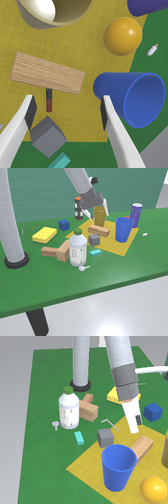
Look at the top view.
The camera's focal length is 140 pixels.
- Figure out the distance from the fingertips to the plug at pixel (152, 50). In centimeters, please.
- about 26.6 centimeters
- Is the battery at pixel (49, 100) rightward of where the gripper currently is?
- no
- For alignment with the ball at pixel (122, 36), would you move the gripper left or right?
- right
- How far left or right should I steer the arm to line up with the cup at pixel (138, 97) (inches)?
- 4.9 inches to the right
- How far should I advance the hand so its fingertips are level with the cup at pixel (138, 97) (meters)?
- about 0.076 meters
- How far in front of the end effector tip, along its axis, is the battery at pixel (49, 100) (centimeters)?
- about 6.2 centimeters
